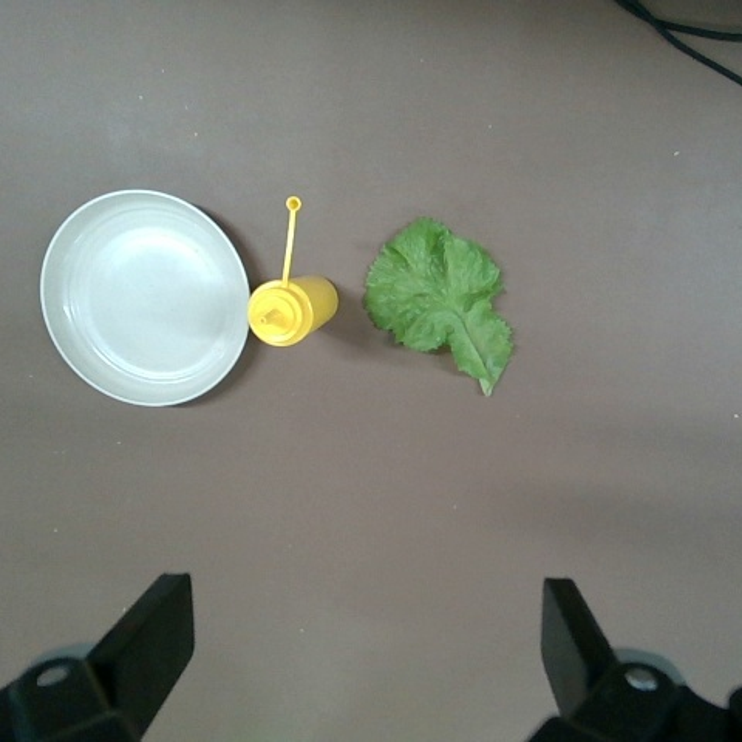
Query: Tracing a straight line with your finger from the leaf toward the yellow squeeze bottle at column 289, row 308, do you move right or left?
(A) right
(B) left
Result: B
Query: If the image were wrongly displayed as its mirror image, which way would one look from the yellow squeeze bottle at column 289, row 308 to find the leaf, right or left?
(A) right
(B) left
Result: B
